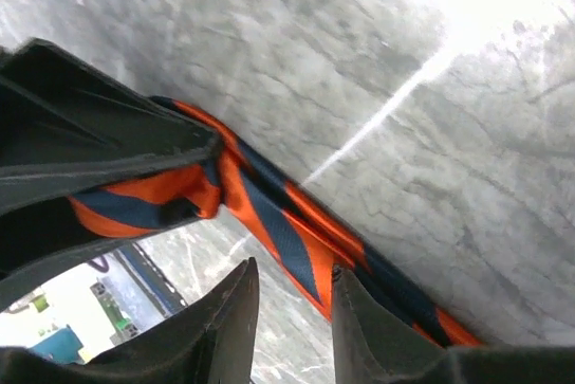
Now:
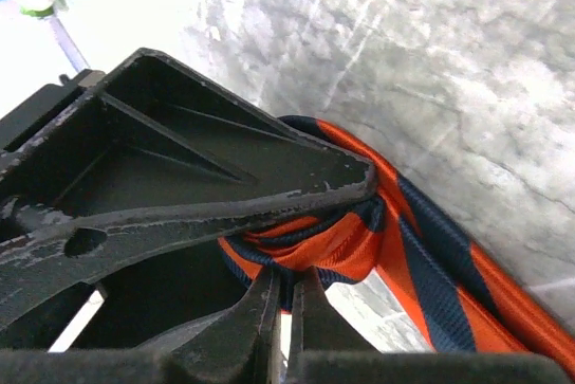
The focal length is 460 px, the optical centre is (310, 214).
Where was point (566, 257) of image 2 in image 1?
[323, 142]
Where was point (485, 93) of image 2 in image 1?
[253, 23]
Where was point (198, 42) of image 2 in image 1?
[66, 10]
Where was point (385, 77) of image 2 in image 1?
[198, 21]
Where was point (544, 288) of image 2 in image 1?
[320, 171]
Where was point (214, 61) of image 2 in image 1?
[82, 26]
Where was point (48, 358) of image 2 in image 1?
on the gripper
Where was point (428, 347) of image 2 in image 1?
[276, 252]
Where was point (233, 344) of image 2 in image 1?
on the gripper
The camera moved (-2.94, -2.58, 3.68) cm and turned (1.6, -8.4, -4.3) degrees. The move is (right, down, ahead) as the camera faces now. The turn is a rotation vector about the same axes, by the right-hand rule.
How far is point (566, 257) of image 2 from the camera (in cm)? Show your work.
Same point in image 1: (323, 142)
Lens distortion: small
Without the rotation = (323, 142) rotated by (-1.6, 8.4, 4.3) degrees = (396, 158)
Parallax in x = 396 - 566 = -170 px
Pixels from centre = 396 - 310 = 86 px
Depth = (focal length × move right - pixels from centre × move ahead) / parallax = (460 × (-2.94) - 86 × 3.68) / (-170) = (-1352.4 - 316.48) / (-170) = -1668.88 / (-170) = 9.8 cm
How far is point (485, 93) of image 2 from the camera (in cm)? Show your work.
Same point in image 1: (253, 23)
Lens distortion: small
Without the rotation = (253, 23) rotated by (-1.6, 8.4, 4.3) degrees = (335, 38)
Parallax in x = 335 - 485 = -150 px
Pixels from centre = 335 - 310 = 25 px
Depth = (focal length × move right - pixels from centre × move ahead) / parallax = (460 × (-2.94) - 25 × 3.68) / (-150) = (-1352.4 - 92) / (-150) = -1444.4 / (-150) = 9.6 cm
